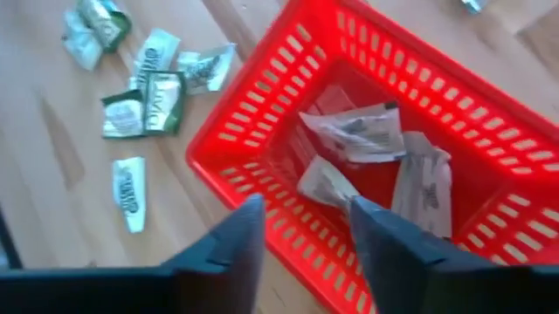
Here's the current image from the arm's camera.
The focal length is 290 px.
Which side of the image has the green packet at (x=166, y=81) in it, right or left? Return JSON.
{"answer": "left"}
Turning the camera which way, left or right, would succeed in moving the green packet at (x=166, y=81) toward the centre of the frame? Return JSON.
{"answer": "left"}
